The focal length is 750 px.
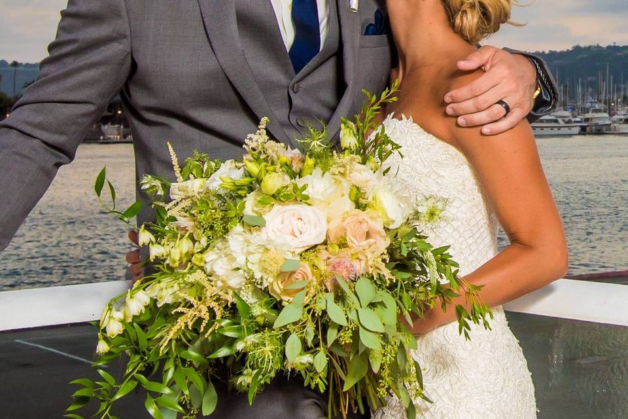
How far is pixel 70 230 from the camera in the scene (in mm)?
20172

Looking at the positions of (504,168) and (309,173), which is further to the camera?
(504,168)

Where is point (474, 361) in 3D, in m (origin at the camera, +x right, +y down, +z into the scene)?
(0.34, 0.32, 1.58)

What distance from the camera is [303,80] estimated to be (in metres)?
1.56

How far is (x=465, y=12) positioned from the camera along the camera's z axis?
1.70 meters

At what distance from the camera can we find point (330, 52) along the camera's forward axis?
160 centimetres

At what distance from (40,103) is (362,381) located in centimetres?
78

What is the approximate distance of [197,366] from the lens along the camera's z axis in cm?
115

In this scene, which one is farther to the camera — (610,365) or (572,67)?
(572,67)

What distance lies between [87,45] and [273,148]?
1.63 ft

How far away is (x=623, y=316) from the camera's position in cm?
166

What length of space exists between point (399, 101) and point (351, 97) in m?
0.22

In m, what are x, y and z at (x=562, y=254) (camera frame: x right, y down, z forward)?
(0.50, 0.09, 1.51)

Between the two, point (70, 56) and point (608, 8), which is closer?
point (70, 56)

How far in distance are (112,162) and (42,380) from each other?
20704 mm

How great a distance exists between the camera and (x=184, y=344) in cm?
114

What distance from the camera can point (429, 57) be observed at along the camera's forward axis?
68.0 inches

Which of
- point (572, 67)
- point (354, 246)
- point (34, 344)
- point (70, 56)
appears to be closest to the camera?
point (354, 246)

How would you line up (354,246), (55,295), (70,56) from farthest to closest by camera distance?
(55,295) > (70,56) > (354,246)

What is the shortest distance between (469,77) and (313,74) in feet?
1.09

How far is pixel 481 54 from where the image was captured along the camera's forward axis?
1.59m

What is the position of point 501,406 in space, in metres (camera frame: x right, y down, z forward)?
(0.39, 0.41, 1.57)

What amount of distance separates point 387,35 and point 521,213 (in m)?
0.61
